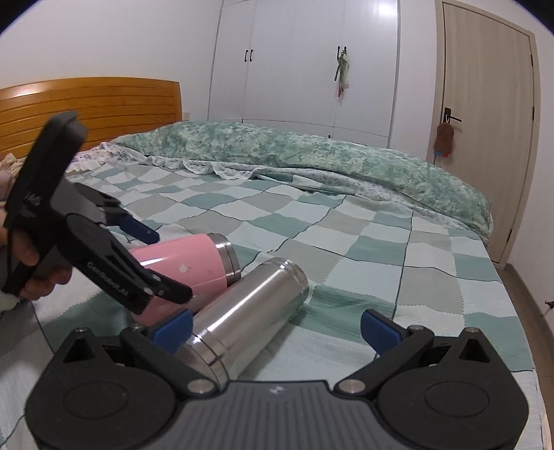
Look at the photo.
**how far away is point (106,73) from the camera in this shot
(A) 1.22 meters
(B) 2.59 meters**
A

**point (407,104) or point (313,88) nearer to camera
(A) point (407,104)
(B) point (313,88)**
A

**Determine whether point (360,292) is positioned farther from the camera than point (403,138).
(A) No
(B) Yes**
A

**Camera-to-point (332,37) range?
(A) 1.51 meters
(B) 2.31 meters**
A

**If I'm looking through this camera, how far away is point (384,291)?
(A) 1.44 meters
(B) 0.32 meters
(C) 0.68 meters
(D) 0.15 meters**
B

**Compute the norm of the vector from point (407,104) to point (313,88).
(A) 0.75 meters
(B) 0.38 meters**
A

